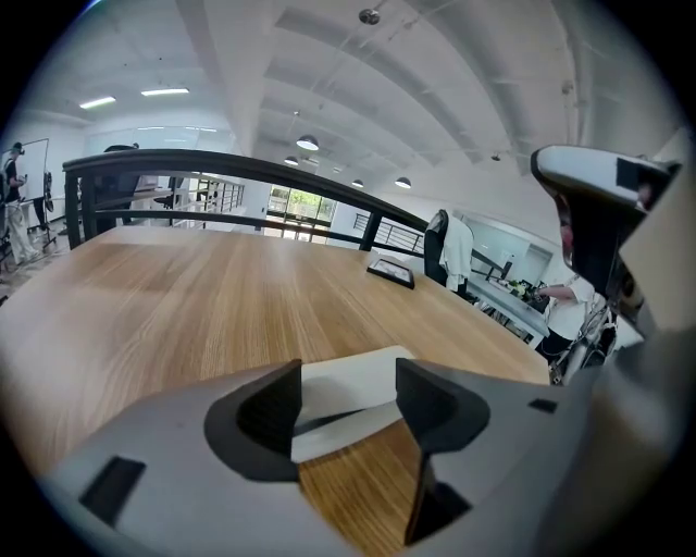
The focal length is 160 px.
Estimate the distance between the camera and the black railing at (x=216, y=168). [mm] A rough figure will do. 423 millimeters
Estimate the camera's range to pixel (x=434, y=192). [mm] A rough figure will do. 4602 millimeters
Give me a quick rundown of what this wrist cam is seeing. The gripper's black fingers are over a wood-grain surface, with a flat white item between them. A small dark-framed item lies near the far edge, with a dark railing behind it. Beyond that is a bright open room with people, work tables and hanging lamps.
How far away from the viewer does pixel (x=464, y=322) sit in mm? A rough figure will do. 355 millimeters
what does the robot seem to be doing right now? It looks like it's gripping or about to grip a flat white item on the table.
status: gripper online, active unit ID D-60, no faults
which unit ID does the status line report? The active unit ID is D-60.
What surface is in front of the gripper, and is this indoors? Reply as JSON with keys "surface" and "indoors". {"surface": "wood-grain tabletop", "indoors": true}
Is distance camera to pixel (x=394, y=317) smaller than 600 millimeters? True or false? true
